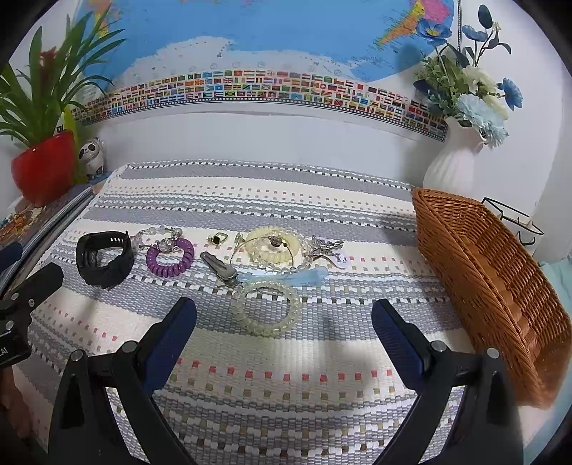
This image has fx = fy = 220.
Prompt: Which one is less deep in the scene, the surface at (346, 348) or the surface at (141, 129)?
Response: The surface at (346, 348).

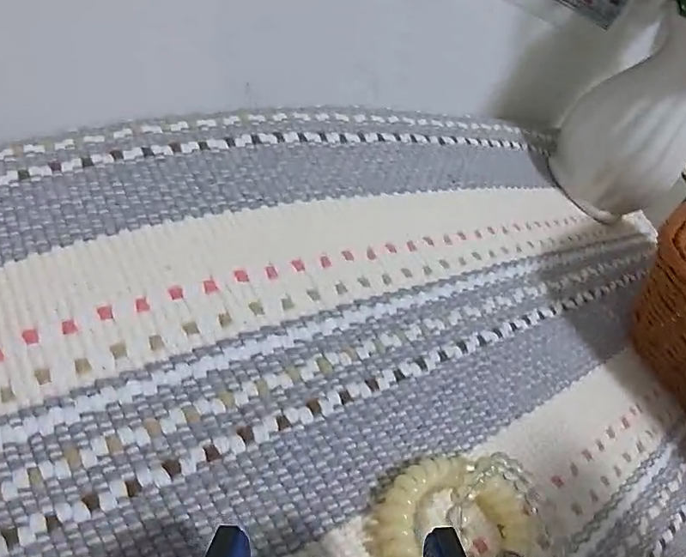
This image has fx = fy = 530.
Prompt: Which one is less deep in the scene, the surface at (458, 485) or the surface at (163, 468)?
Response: The surface at (163, 468).

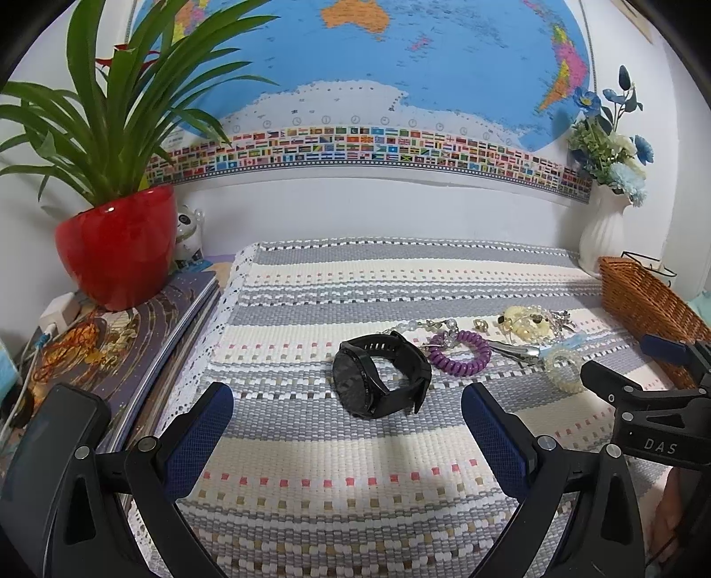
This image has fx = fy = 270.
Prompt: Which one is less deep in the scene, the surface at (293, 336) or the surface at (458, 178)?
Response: The surface at (293, 336).

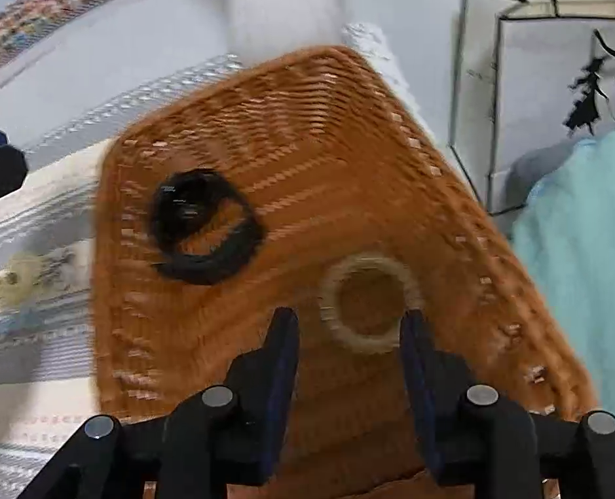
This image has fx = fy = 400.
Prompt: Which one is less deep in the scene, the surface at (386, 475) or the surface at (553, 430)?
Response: The surface at (553, 430).

